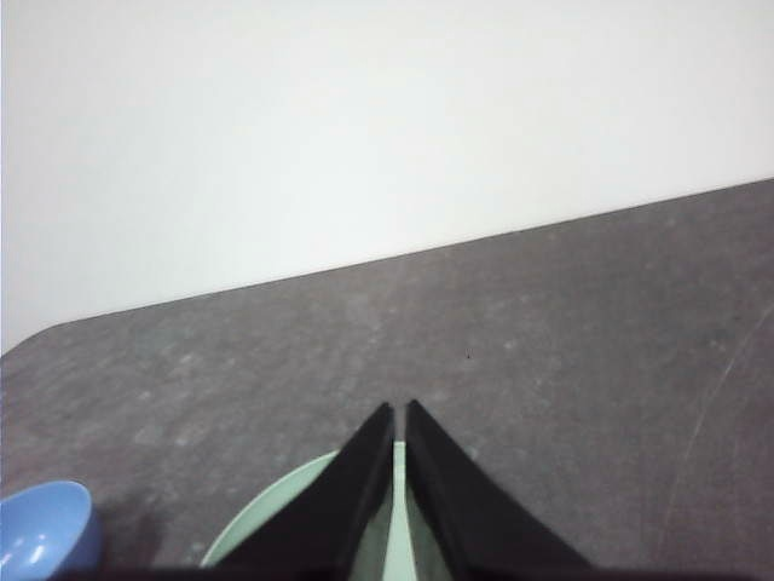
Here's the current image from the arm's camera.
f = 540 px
Which is nearer the fingertip pads, the green plate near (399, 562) or the blue bowl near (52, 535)? Use a full sentence.
For the green plate versus the blue bowl, the item nearer the tool tip is the green plate.
